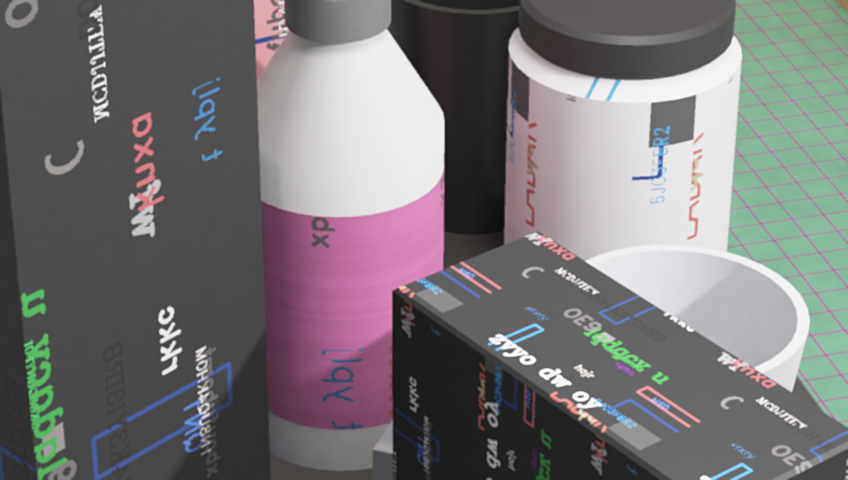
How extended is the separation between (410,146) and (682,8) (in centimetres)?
12.0

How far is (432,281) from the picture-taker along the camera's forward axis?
482 mm

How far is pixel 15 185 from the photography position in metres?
0.428

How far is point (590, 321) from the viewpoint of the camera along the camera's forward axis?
470 mm

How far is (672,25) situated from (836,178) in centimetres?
175.6

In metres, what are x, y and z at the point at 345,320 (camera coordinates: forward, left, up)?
(0.717, 0.023, -0.023)

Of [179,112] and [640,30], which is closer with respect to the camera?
[179,112]

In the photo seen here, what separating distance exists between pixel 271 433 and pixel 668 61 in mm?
165

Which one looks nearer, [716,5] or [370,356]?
[370,356]

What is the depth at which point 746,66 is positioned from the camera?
2696 mm

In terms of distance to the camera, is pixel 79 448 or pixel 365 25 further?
pixel 365 25

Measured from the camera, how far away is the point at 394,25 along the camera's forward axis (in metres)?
0.829

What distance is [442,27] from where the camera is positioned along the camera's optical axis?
2.672 ft

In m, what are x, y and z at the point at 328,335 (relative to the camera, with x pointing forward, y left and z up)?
(0.720, 0.028, -0.028)

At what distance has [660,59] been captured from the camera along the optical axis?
2.488 ft

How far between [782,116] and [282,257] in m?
1.936

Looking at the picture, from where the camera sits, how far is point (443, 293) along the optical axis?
0.479 meters

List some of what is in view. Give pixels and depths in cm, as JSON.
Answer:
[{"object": "jar", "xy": [622, 123], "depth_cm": 76.5}]
